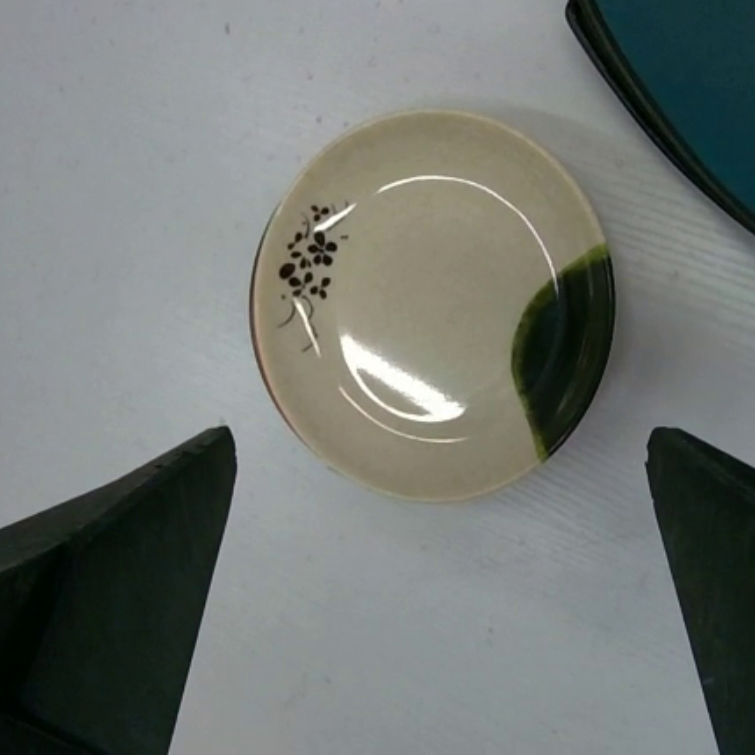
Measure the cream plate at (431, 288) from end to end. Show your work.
Physical size ≈ 14.8 cm
Edge pixels: (348, 475), (518, 134)
Size in pixels = √((518 - 348)² + (475 - 134)²) = 381 px
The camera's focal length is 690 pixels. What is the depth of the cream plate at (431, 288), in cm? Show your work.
Distance = focal length × physical size / size in pixels = 690 × 14.8 / 381 = 26.8 cm
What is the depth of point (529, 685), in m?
0.288
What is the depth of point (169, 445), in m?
0.337
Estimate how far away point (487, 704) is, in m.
0.294
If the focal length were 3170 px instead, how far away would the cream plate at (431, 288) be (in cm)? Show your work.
Distance = focal length × physical size / size in pixels = 3170 × 14.8 / 381 = 123.1 cm
